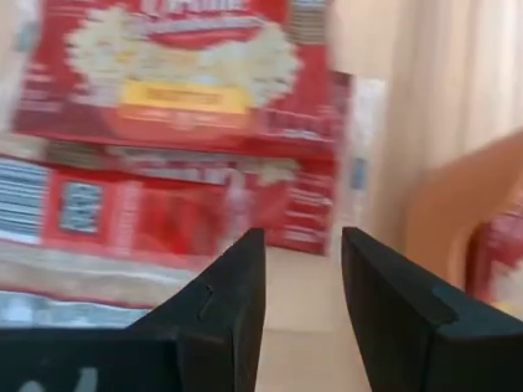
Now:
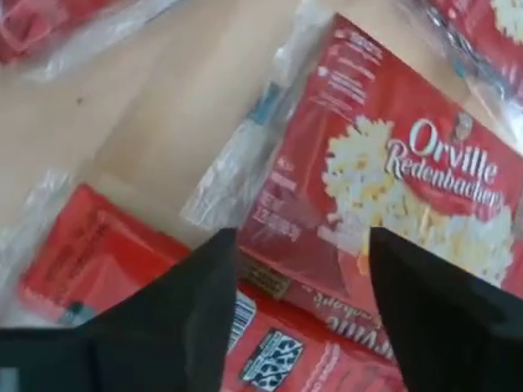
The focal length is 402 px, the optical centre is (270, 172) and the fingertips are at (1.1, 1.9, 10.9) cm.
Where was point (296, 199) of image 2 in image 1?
[52, 85]
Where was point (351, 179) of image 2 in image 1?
[96, 56]
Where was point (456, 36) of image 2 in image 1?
out of view
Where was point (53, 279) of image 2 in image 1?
out of view
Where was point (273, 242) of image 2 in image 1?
[40, 120]
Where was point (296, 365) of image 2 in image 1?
[103, 204]
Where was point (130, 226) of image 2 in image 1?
out of view
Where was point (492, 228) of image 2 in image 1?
[258, 44]
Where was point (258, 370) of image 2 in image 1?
[70, 217]
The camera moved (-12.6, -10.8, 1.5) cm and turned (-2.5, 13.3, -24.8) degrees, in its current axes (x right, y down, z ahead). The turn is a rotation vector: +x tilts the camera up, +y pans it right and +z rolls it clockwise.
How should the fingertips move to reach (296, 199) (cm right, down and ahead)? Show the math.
Match in image 1: (52, 85)
Lens distortion: small
With the camera's turn undone = (52, 85) rotated by (2.5, -13.3, 24.8) degrees = (-15, -70)
Disparity in x = -15 - 296 = -311 px
Pixels from centre = -15 - 270 = -285 px
Depth = (focal length * move right - pixels from centre * move ahead) / disparity = (402 * (-12.6) - (-285) * 1.5) / (-311) = (-5065.2 - (-427.5)) / (-311) = -4637.7 / (-311) = 14.9 cm
Right of the camera = (x - centre x) * depth / focal length = (296 - 270) * 14.9 / 402 = 1.0 cm
Down from the camera = (y - centre y) * depth / focal length = (199 - 172) * 14.9 / 402 = 1.0 cm
From the fingertips = (right, down, depth) - fingertips = (1.0, 1.0, 14.9) - (1.1, 1.9, 10.9) = (-0.1, -0.9, 4.0) cm
Between the fingers? no
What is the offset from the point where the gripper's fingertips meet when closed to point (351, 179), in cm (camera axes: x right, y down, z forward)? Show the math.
Match in image 1: (96, 56)
Lens distortion: small
With the camera's turn undone = (96, 56) rotated by (2.5, -13.3, 24.8) degrees = (52, -72)
Disparity in x = 52 - 351 = -299 px
Pixels from centre = 52 - 270 = -218 px
Depth = (focal length * move right - pixels from centre * move ahead) / disparity = (402 * (-12.6) - (-218) * 1.5) / (-299) = (-5065.2 - (-327)) / (-299) = -4738.2 / (-299) = 15.8 cm
Right of the camera = (x - centre x) * depth / focal length = (351 - 270) * 15.8 / 402 = 3.2 cm
Down from the camera = (y - centre y) * depth / focal length = (179 - 172) * 15.8 / 402 = 0.3 cm
From the fingertips = (right, down, depth) - fingertips = (3.2, 0.3, 15.8) - (1.1, 1.9, 10.9) = (2.1, -1.6, 4.9) cm
Between the fingers? no
